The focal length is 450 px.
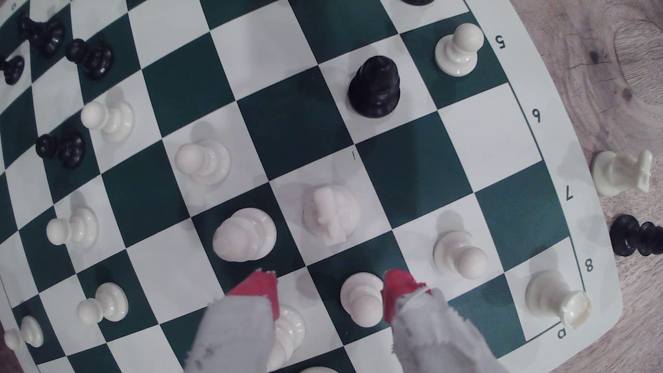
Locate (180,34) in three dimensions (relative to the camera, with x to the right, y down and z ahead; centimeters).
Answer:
(-6.9, -7.0, 18.1)

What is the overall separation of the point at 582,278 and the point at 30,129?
29.0cm

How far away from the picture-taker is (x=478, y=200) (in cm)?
17.3

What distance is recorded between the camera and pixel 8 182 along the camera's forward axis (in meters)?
0.18

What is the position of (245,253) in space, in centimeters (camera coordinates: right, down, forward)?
(-2.8, 2.2, 14.4)

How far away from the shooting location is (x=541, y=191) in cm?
17.2

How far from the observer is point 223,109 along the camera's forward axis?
178mm

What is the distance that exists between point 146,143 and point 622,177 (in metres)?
0.21

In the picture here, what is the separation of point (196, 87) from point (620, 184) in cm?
19.1

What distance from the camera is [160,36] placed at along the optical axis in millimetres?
181

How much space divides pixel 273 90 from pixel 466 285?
113mm

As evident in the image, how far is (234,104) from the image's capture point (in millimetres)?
178

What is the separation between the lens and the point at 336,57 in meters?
0.18

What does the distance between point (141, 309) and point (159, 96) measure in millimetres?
96

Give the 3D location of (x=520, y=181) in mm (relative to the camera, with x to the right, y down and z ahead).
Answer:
(80, -2, 173)

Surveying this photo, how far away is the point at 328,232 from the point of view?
0.483 feet

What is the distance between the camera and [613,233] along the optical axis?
0.554 ft

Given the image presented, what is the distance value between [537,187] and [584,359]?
0.303 feet
